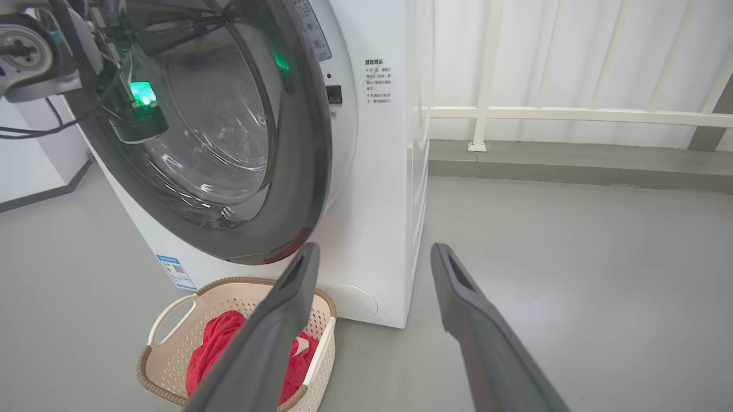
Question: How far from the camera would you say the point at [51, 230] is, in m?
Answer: 1.123 metres.

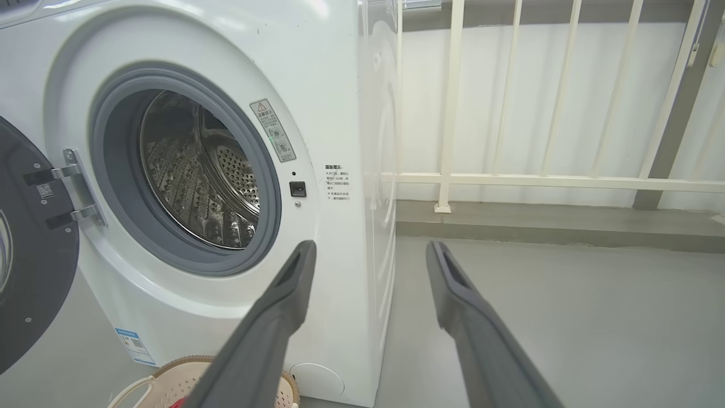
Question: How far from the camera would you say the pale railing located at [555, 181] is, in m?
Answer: 1.166 metres.

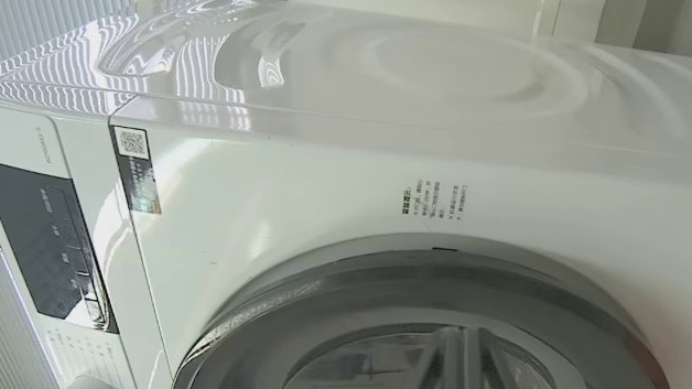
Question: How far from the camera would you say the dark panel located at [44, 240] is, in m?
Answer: 0.482 metres.

